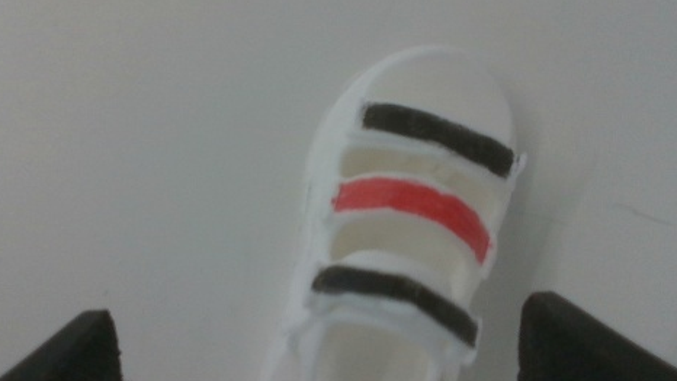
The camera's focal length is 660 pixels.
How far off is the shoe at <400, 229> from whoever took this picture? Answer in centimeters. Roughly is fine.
15 centimeters.
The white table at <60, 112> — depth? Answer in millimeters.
190 millimeters.
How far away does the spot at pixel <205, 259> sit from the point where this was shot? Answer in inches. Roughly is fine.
8 inches.
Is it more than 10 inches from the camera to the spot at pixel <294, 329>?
Nope.
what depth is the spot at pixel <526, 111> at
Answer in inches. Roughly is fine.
8 inches.
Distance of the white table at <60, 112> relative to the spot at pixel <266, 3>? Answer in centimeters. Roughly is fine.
7 centimeters.
